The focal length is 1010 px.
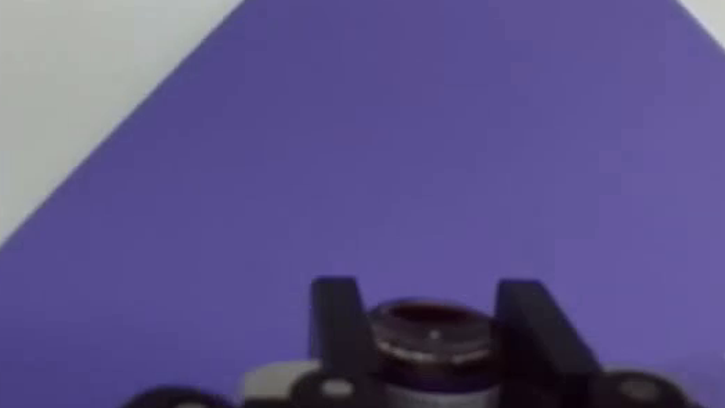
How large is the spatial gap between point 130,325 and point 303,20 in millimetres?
114

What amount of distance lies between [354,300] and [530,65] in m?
0.178

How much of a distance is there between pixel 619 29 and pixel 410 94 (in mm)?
64

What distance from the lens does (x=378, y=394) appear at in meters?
0.128

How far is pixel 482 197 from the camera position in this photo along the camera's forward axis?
32.1 cm

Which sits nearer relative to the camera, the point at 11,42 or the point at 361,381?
the point at 361,381

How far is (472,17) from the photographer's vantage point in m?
0.317

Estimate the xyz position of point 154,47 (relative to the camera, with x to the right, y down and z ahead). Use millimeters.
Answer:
(-67, -50, 322)

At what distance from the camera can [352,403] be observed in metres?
0.124

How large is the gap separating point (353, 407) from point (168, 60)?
220 mm

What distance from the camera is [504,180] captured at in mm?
320

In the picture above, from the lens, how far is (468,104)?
1.047ft

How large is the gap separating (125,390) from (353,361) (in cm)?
21.4

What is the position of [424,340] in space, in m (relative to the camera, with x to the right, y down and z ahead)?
(0.009, 0.021, 0.159)

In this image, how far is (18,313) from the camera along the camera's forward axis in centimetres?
33.0

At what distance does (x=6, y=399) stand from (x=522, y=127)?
192 millimetres

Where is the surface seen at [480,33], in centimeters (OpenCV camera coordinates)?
(3.5, -5.2, 31.7)

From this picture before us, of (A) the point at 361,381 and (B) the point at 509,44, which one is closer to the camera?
(A) the point at 361,381

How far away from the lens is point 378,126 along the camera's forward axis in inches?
12.62

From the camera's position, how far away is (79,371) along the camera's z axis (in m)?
0.331
